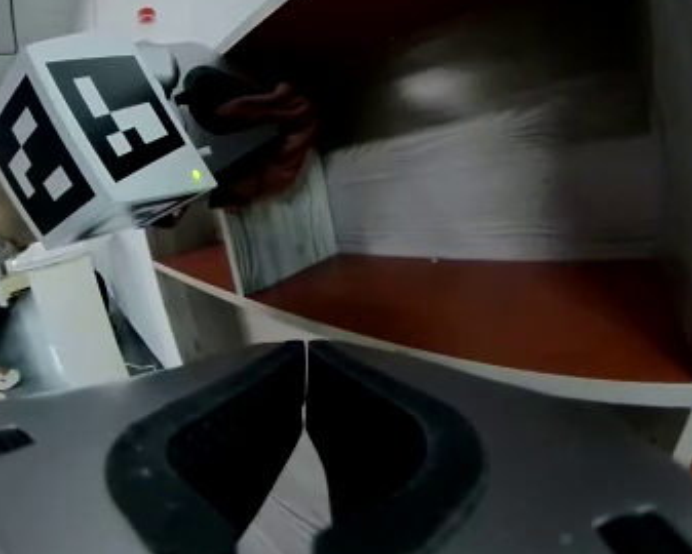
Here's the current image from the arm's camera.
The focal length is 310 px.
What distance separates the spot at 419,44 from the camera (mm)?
about 216 millimeters
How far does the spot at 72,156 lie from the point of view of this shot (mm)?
about 75 millimeters
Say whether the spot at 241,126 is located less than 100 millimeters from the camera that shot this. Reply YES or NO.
NO
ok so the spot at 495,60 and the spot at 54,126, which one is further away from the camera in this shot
the spot at 495,60
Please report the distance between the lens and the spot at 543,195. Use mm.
about 215 millimeters
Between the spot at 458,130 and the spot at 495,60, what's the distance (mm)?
about 63 millimeters
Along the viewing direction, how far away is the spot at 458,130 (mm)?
about 233 millimeters
